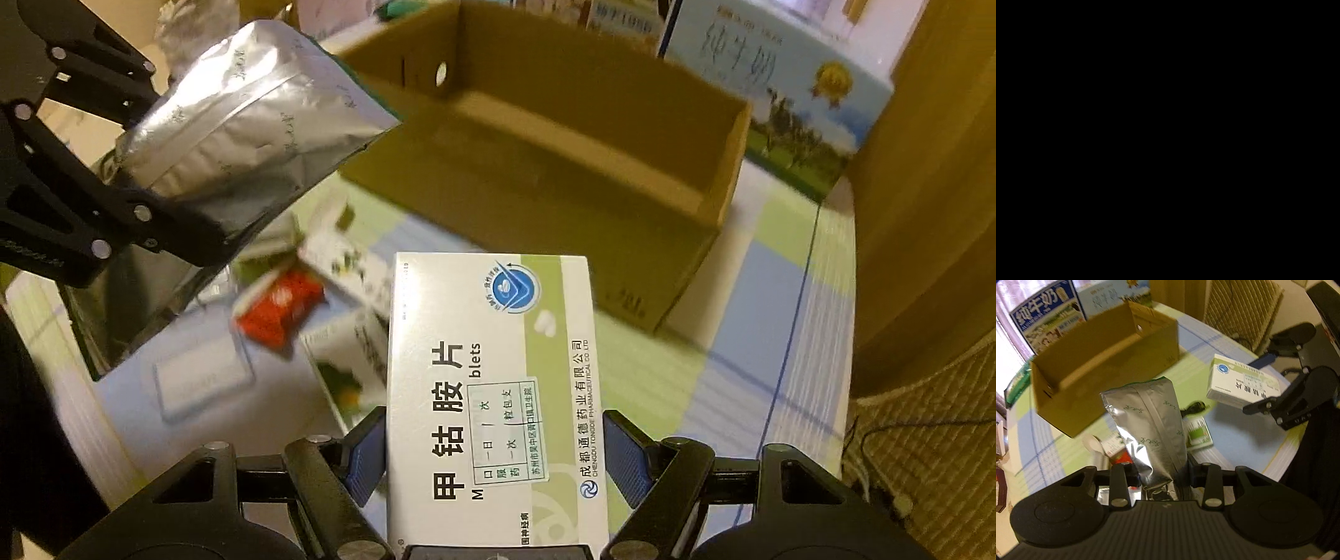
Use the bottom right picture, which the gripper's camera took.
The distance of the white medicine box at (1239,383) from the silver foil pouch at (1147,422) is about 0.14 m.
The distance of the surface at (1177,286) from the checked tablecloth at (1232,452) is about 0.90 m.
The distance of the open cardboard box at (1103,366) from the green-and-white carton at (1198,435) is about 0.21 m.
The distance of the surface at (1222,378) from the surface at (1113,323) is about 0.39 m.
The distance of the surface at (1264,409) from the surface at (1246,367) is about 0.08 m.
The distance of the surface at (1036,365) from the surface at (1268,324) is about 0.99 m.
